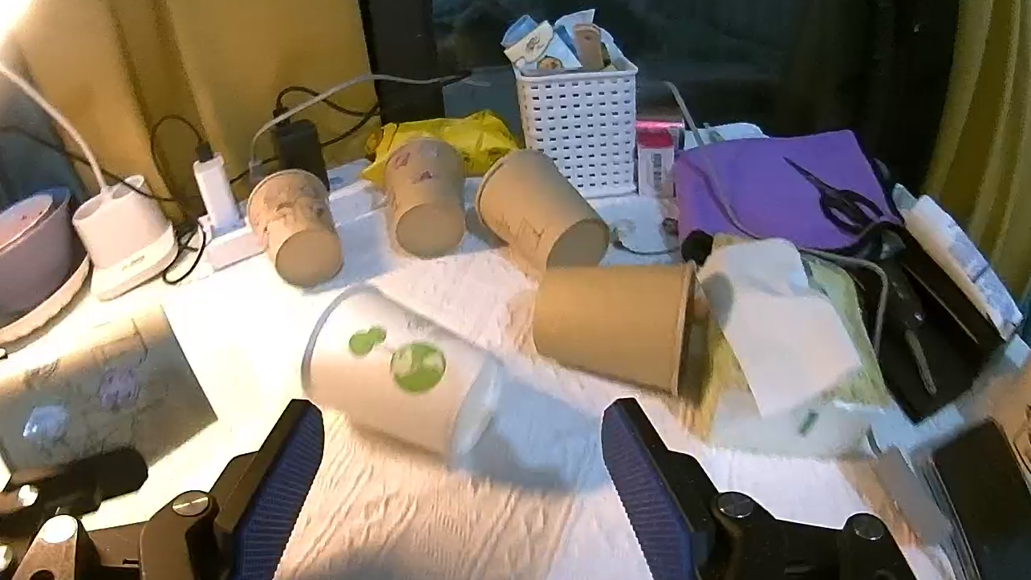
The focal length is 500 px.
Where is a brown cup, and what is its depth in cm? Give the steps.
Pixel: (525, 203)
Endpoints: (510, 245), (575, 188)
Size in the image = √((575 - 510)² + (245 - 188)²) = 86 px
Actual size ≈ 5.9 cm
Depth = focal length × actual size / size in the image = 500 × 5.9 / 86 = 34.3 cm
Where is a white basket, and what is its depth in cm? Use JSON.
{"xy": [578, 116], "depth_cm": 38.6}
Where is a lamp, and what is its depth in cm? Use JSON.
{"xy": [132, 239], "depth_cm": 41.5}
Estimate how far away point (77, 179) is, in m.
0.400
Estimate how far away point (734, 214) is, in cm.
33.3
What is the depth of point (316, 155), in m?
0.419
